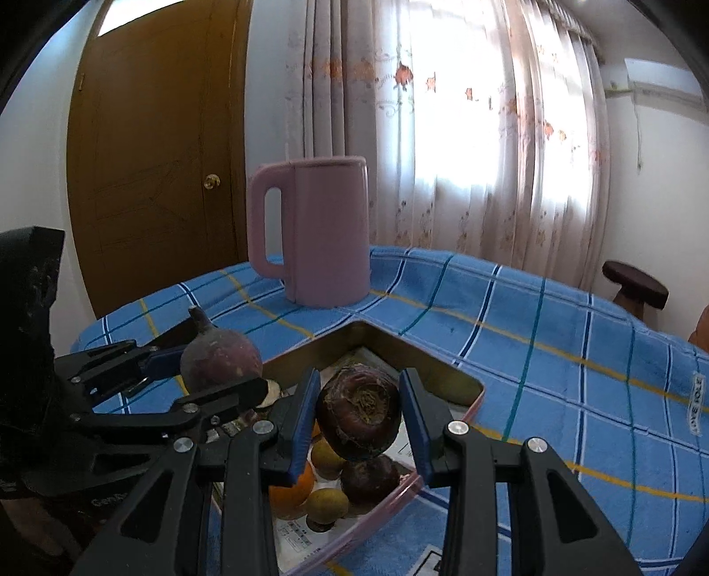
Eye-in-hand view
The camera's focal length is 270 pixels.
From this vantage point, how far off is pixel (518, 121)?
91 centimetres
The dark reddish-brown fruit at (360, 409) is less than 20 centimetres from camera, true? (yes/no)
yes
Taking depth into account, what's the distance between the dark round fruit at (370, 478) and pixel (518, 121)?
147 centimetres
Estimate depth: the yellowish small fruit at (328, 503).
13 centimetres
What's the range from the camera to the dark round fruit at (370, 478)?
14 centimetres
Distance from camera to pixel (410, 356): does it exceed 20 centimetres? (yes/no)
yes
